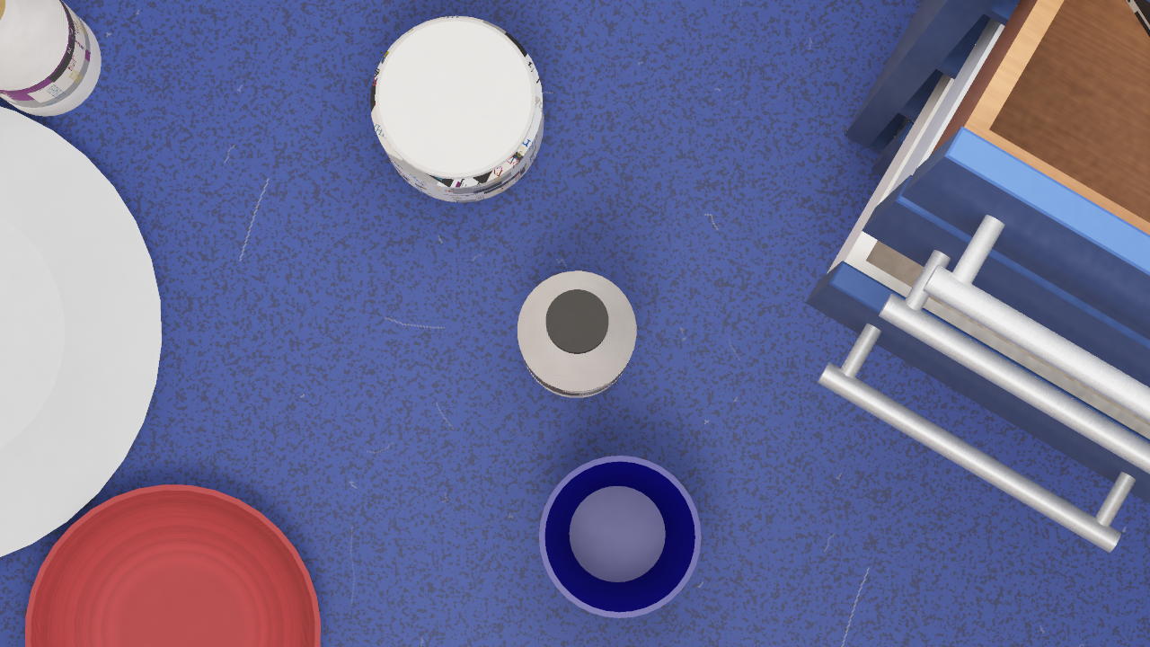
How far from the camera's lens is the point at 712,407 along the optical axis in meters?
1.766

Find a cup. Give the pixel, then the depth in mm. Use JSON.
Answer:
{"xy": [620, 536], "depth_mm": 1758}

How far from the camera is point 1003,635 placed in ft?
5.774

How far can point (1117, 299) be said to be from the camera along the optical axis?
3.926ft

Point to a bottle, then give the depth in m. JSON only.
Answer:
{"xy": [577, 333], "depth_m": 1.537}

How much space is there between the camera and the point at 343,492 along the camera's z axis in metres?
1.763

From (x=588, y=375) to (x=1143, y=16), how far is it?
1.466 ft

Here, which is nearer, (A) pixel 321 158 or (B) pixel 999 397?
(B) pixel 999 397

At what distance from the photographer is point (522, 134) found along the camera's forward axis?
1.659 metres

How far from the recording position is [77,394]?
1758 millimetres

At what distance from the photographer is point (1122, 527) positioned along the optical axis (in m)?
1.763

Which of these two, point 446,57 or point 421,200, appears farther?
point 421,200

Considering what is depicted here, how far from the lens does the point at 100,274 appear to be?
1758 mm

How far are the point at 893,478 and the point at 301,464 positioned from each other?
32.2cm

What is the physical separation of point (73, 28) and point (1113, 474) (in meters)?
0.578

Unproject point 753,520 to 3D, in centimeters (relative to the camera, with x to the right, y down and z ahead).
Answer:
(9.7, 10.7, 176.3)

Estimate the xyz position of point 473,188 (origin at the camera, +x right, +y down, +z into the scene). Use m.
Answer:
(-0.053, -0.070, 1.689)

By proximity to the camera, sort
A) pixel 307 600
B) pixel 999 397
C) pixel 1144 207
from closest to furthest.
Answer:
1. pixel 1144 207
2. pixel 999 397
3. pixel 307 600

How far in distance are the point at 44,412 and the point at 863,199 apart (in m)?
0.460
